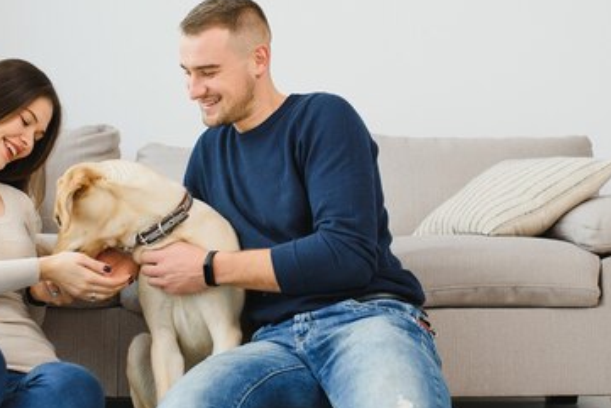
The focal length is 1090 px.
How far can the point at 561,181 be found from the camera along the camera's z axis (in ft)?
9.61

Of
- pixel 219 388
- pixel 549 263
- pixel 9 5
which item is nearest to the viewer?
pixel 219 388

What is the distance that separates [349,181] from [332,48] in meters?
1.82

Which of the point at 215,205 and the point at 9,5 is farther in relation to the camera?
the point at 9,5

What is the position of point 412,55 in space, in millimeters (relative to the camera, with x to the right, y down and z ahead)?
(370, -517, 3785)

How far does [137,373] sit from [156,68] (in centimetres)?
169

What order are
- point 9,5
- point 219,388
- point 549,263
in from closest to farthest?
point 219,388, point 549,263, point 9,5

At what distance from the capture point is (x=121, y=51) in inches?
147

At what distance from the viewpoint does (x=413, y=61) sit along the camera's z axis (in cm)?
379

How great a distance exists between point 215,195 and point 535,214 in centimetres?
104

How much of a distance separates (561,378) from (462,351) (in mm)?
247

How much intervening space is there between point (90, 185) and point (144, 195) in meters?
0.11

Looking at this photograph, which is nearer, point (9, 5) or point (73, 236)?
point (73, 236)

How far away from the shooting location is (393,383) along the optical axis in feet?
5.98

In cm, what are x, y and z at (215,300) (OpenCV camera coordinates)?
(-17, 19, 213)

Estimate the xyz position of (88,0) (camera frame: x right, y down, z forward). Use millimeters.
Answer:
(-750, -702, 3728)

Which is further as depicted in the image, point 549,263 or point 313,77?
point 313,77

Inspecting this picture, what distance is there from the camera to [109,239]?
6.92 ft

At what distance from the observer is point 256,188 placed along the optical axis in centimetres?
215

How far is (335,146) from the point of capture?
80.3 inches

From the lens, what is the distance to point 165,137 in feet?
12.3

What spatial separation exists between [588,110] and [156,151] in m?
1.51

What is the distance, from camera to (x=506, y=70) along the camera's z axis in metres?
3.79
